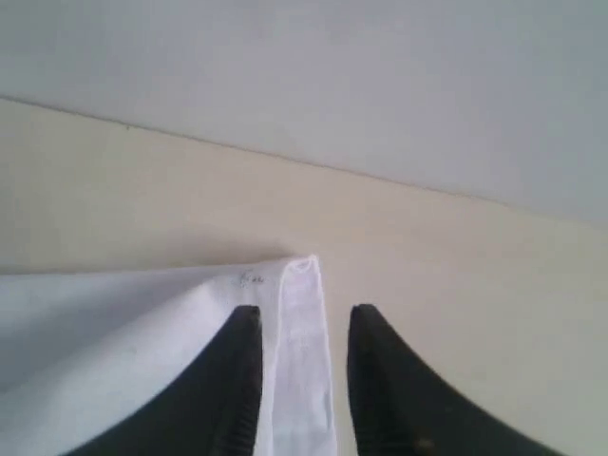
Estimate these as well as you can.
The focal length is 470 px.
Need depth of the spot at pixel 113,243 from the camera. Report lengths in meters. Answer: Looks like 0.260 meters.
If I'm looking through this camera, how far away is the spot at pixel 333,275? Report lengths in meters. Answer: 0.254 meters.
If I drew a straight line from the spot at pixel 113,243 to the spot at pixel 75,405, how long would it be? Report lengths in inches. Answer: ~3.2 inches
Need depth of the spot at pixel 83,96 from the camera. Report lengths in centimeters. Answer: Maybe 29.8 centimeters.
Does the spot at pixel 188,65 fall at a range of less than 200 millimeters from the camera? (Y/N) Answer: N
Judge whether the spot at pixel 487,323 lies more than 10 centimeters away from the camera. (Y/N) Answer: Y
